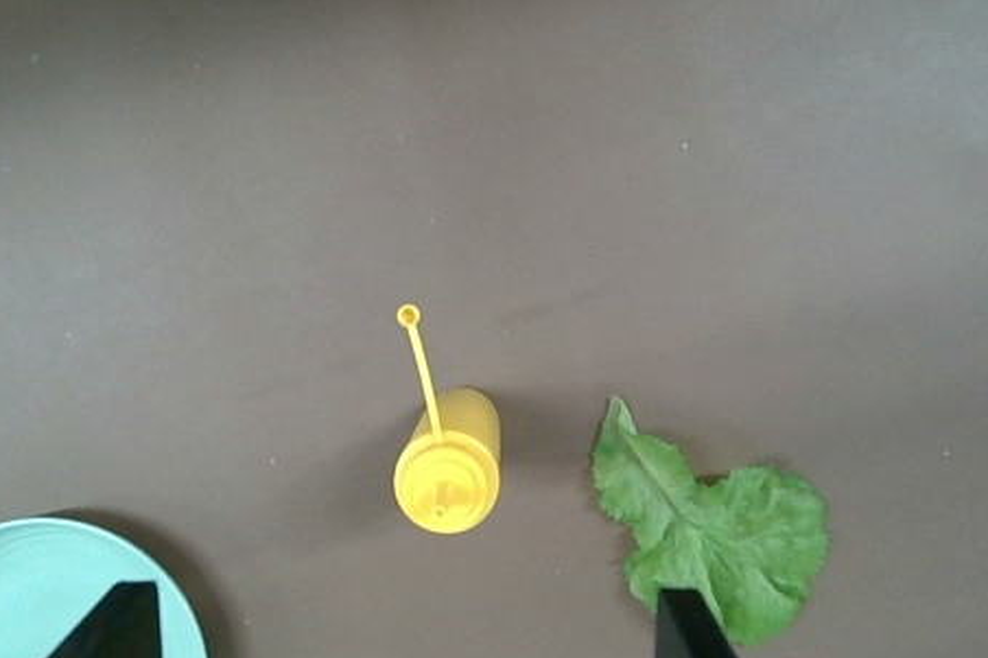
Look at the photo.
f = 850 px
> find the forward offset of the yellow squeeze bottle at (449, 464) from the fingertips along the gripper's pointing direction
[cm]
approx. 20.1 centimeters
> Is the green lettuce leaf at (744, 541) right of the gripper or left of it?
right
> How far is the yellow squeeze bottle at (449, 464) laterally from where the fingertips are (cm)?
right: 0.3 centimeters
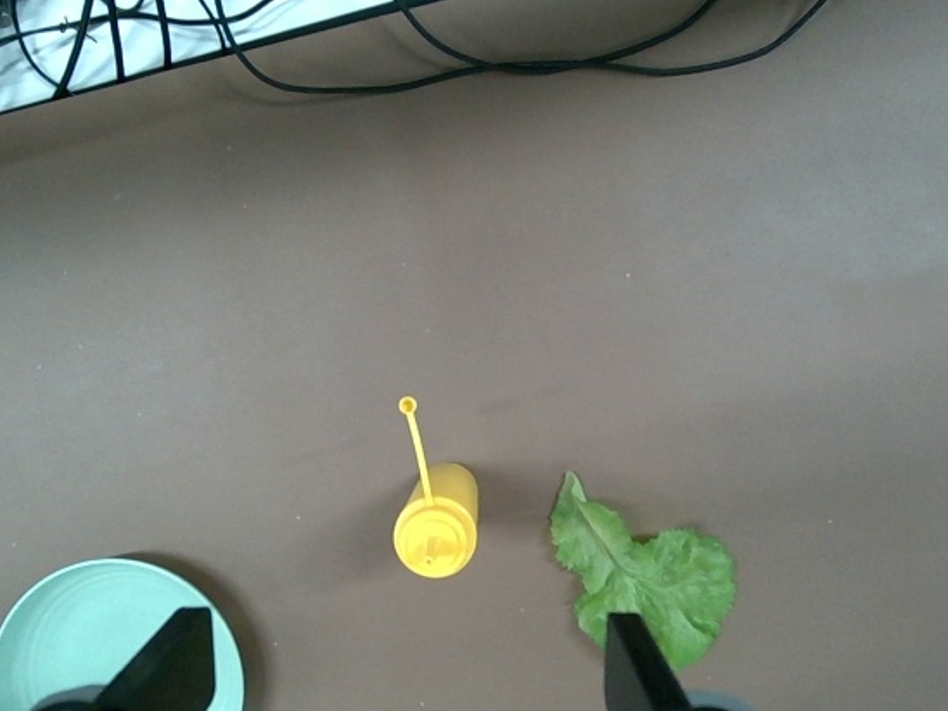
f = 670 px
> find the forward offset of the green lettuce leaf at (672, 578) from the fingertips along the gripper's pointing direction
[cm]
approx. 32.6 centimeters
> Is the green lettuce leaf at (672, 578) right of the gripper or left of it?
right
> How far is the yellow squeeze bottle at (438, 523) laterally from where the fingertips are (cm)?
right: 0.1 centimeters
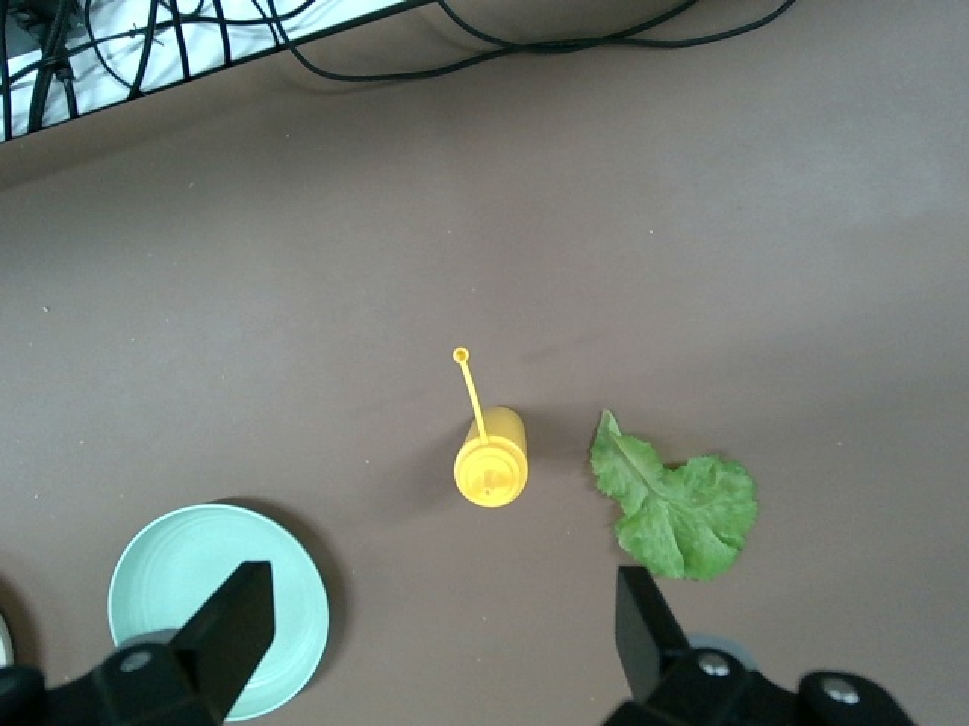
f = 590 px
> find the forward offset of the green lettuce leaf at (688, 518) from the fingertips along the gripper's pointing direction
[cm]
approx. 32.4 centimeters
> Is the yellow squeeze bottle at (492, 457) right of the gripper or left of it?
right
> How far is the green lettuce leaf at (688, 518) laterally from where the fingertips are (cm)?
right: 18.5 centimeters
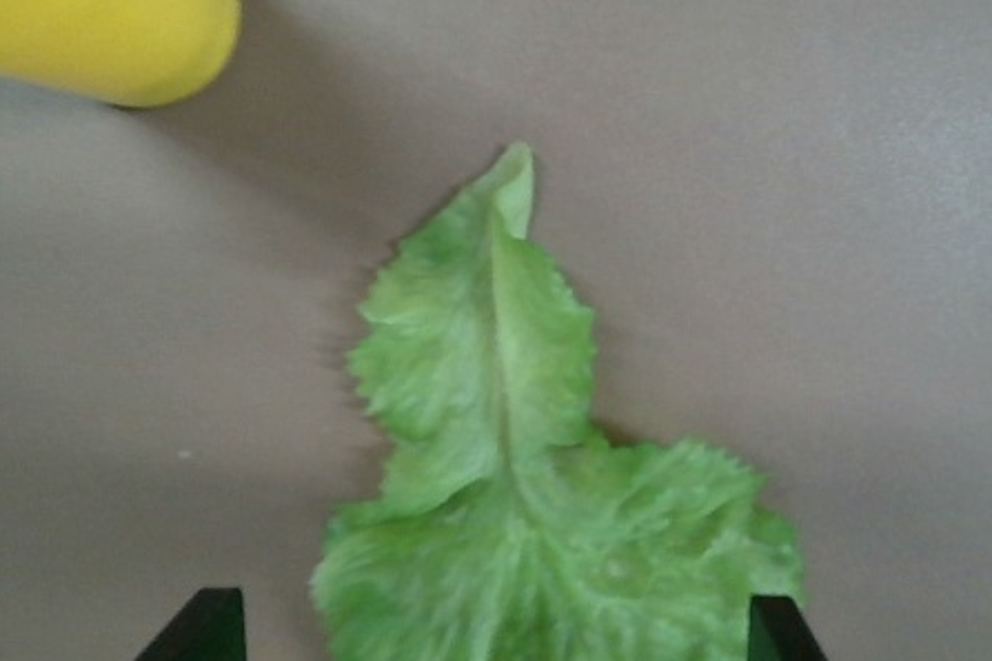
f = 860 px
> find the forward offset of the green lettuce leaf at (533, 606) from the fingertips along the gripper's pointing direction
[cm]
approx. 4.7 centimeters
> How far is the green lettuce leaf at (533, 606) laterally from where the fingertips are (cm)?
right: 0.5 centimeters
